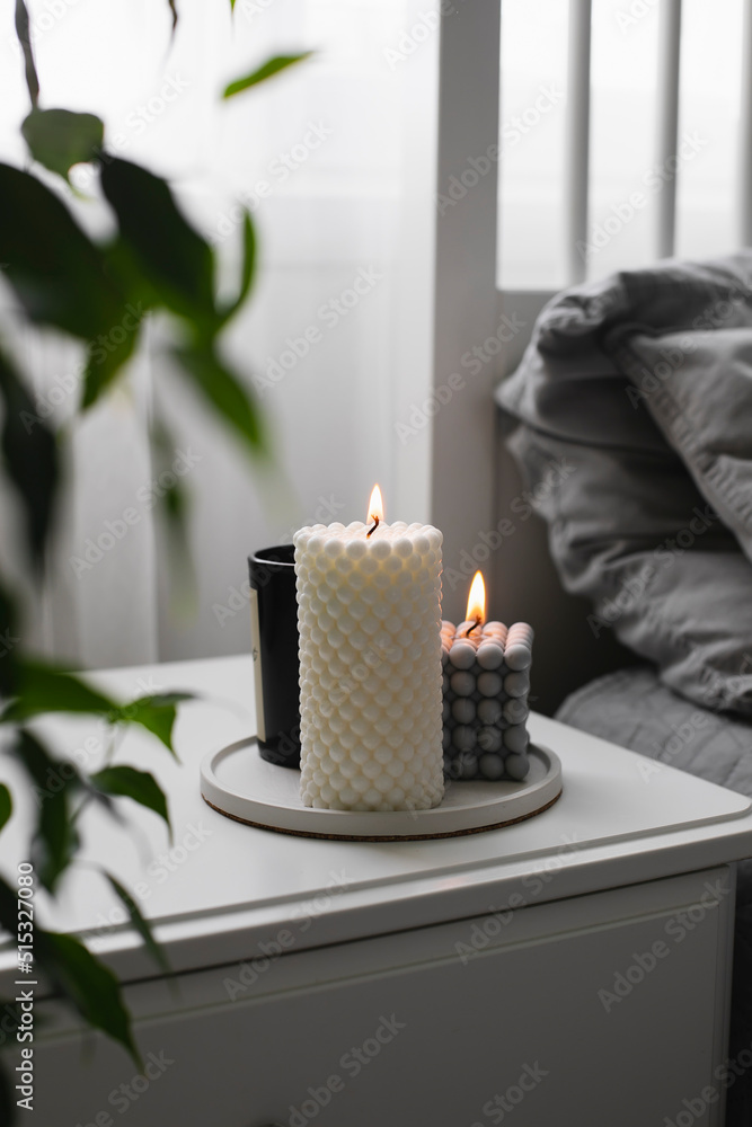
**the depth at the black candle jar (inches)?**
36

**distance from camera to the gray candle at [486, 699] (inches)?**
35

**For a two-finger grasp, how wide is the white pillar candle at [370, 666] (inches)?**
3

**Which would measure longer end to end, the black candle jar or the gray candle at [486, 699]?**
black candle jar

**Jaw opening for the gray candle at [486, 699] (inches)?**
2

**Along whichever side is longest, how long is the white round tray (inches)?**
8

